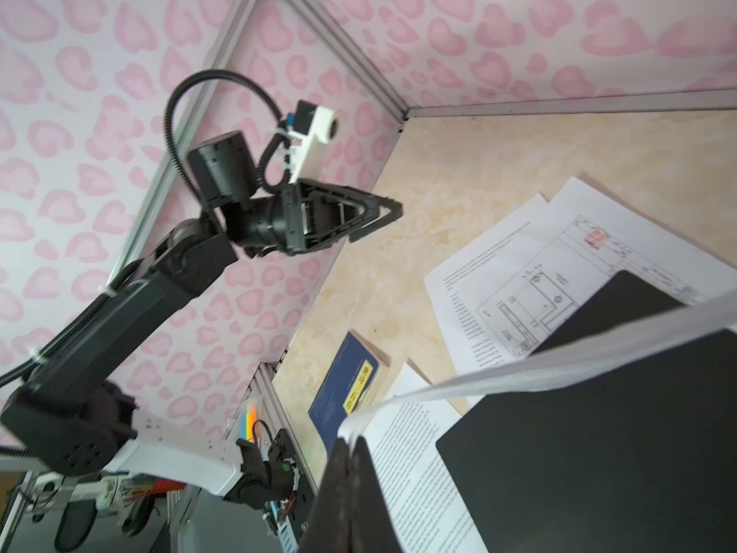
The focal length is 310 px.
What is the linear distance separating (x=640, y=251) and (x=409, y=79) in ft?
1.723

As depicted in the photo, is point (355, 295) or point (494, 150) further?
point (355, 295)

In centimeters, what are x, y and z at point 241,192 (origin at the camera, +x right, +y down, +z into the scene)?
(-14.3, -8.8, 33.8)

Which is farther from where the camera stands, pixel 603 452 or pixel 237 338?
pixel 237 338

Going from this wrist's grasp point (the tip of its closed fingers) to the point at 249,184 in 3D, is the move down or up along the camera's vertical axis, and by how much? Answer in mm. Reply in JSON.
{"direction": "up", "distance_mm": 148}

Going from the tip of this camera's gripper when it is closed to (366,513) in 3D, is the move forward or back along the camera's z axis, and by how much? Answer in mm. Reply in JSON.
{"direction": "back", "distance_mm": 30}

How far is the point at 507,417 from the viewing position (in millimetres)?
388

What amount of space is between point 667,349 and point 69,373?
0.605 m

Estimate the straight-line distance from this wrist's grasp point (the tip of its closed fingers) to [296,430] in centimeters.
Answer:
62.7

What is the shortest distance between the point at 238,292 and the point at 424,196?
48.9 centimetres

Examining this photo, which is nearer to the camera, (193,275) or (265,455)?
(193,275)

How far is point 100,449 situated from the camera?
34.0cm

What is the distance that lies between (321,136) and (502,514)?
17.19 inches

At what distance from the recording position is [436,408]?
1.497 feet

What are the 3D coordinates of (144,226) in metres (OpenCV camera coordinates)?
(-0.432, -0.091, 0.567)

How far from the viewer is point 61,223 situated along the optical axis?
20.70 inches

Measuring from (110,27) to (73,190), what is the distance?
0.264m

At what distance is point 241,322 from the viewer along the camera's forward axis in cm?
77.7

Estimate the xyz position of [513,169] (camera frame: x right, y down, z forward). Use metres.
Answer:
(0.223, -0.155, 0.499)

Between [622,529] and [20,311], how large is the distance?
930 mm

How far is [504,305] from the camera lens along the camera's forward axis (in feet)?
1.435

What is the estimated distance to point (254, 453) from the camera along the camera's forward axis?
0.555 metres

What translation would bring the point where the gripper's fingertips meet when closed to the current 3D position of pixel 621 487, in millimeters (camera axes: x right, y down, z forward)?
(242, 133, 210)

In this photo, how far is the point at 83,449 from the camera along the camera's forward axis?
32.7cm

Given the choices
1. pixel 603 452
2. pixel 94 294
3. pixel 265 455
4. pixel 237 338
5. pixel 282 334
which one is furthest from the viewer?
pixel 282 334

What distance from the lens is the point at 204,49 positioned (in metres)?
0.547

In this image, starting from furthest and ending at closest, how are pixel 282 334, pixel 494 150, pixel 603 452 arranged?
pixel 282 334 > pixel 494 150 > pixel 603 452
